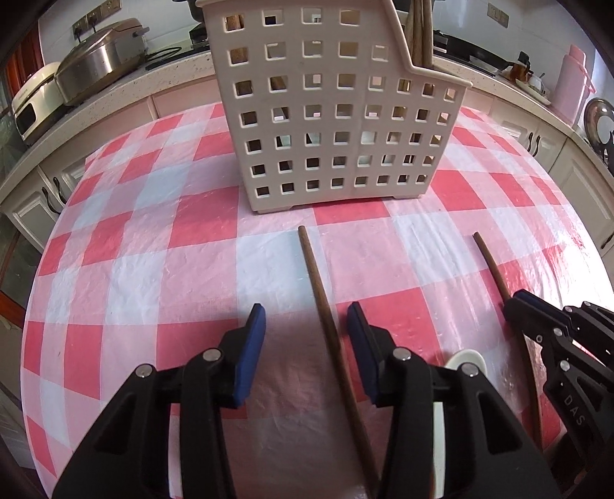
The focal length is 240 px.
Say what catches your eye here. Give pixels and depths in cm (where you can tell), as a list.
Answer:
- white ceramic spoon (464, 357): 9.4 cm
- beige perforated utensil basket (329, 114): 11.3 cm
- brown wooden chopstick (318, 284): 14.0 cm
- pink flask (573, 84)

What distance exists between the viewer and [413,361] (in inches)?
2.80

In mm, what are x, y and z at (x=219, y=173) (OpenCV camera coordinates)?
(-82, -75, 205)

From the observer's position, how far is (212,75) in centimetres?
27.2

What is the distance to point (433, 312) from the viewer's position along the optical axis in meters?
0.129

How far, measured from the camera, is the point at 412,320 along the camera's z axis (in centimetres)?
12.7

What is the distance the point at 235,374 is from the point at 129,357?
0.107 metres

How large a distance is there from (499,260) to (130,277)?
11.59 inches

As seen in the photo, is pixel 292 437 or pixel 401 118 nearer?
pixel 292 437

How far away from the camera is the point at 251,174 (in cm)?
14.0

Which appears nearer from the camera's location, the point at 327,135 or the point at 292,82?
the point at 292,82

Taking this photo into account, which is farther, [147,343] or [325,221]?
[325,221]

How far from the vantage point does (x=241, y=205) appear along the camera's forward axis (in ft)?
0.589

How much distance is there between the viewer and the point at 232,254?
0.155 m

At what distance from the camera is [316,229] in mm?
164

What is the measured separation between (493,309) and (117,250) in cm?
30.3

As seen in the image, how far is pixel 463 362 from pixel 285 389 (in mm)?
94

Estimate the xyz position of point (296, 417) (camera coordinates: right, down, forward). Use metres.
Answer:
(-0.005, 0.084, 0.100)
